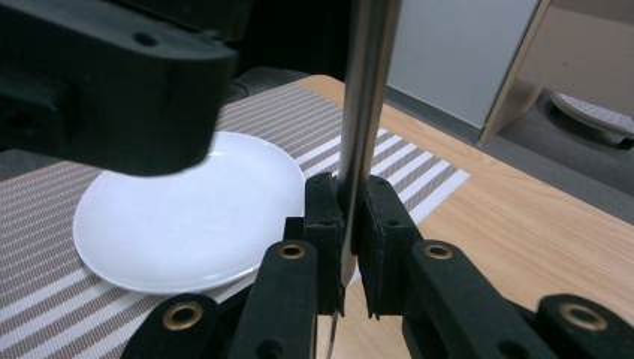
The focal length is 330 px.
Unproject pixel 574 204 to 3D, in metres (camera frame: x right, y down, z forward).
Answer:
(0.272, 0.026, 0.338)

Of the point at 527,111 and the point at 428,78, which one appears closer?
the point at 428,78

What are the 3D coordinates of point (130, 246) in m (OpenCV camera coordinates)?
(-0.152, 0.055, 0.266)

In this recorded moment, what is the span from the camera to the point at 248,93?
1.708 metres

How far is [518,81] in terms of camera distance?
4.345ft

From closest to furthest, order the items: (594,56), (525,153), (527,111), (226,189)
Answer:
(226,189)
(594,56)
(525,153)
(527,111)

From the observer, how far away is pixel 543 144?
148.4 centimetres

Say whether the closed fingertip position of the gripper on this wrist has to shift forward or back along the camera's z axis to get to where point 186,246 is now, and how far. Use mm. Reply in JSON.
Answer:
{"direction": "forward", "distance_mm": 158}

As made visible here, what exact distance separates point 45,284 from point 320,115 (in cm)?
33.6

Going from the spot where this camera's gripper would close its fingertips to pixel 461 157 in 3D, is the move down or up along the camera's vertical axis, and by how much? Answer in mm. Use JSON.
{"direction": "up", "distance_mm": 33}

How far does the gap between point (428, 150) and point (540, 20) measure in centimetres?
109.3

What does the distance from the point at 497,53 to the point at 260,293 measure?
1.481 m

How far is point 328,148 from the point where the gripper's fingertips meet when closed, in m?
0.281

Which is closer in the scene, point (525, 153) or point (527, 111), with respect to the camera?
point (525, 153)

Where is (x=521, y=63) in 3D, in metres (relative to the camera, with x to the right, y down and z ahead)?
(0.778, -0.439, 1.222)

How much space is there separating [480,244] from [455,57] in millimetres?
1305

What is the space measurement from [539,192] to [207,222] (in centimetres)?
34.6

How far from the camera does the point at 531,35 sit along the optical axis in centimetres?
115.1

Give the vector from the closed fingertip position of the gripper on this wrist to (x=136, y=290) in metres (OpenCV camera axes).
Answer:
(-0.133, 0.071, 0.111)

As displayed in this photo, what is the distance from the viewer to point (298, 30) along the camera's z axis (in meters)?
1.477

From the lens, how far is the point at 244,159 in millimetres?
352

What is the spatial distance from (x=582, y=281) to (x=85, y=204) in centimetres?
42.8

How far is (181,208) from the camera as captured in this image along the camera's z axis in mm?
301

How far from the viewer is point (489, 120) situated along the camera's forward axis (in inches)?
54.81

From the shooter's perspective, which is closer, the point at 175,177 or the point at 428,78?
the point at 175,177

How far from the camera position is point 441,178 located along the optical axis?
359 millimetres

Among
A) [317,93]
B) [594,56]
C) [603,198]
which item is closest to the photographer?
[317,93]
